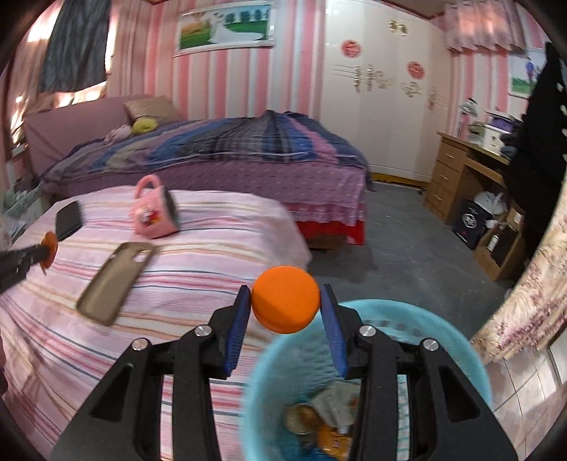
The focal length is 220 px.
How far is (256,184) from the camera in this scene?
85.2 cm

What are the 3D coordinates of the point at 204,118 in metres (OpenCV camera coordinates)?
(-1.033, -1.487, 2.425)

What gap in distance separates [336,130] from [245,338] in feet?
7.15

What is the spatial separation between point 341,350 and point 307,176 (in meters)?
0.81

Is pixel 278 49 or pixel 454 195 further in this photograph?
pixel 278 49

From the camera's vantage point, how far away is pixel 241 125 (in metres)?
1.41

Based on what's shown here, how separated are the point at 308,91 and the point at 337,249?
7.054 ft

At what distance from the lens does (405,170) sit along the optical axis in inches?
84.50

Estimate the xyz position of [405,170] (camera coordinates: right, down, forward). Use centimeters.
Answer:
(139.0, -71.7, 214.6)

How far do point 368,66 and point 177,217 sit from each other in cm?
228.7

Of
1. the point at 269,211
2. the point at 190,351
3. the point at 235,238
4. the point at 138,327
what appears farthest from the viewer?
the point at 269,211

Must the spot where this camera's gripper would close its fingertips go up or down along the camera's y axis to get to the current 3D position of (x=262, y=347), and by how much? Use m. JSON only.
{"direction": "down", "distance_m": 0.076}

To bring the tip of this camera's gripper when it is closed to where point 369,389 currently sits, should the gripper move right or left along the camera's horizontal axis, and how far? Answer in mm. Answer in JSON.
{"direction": "right", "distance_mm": 23}

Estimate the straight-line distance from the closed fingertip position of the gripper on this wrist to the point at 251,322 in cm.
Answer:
10.2

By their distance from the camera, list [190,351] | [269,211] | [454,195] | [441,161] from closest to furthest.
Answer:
[190,351]
[269,211]
[454,195]
[441,161]

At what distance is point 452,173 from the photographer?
135.3 centimetres

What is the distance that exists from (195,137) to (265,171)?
495 mm

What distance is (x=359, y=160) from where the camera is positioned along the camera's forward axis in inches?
32.63

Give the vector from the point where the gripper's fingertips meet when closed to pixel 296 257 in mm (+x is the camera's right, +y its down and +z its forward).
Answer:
(26, 19, 358)

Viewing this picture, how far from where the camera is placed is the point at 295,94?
2.29m

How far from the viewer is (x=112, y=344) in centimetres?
15.2

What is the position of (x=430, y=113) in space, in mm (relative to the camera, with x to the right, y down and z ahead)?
(1631, -1336, 1764)

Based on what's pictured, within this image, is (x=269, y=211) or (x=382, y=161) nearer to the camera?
(x=269, y=211)

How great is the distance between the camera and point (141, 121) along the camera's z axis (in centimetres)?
155.9

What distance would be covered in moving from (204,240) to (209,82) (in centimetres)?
279.7

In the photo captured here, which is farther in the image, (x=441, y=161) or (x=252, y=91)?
(x=252, y=91)

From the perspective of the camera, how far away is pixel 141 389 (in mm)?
41
